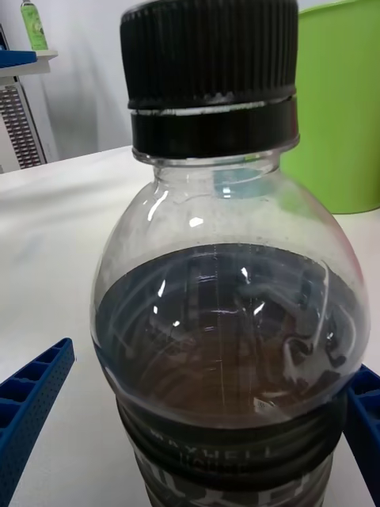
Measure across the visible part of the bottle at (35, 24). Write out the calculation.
True size ≈ 6.3 cm
Edges: (26, 27), (41, 23)
Apparent size = √((41 − 26)² + (27 − 23)²) = 16 px
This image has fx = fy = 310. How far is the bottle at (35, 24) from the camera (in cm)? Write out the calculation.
Distance from the camera = focal length × true size ÷ apparent size = 310 × 6.3 ÷ 16 = 122.1 cm
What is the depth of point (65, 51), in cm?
152.1
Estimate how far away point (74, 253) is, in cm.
37.7
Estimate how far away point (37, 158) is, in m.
3.185
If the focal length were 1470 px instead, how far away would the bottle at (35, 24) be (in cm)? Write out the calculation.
Distance from the camera = focal length × true size ÷ apparent size = 1470 × 6.3 ÷ 16 = 578.8 cm
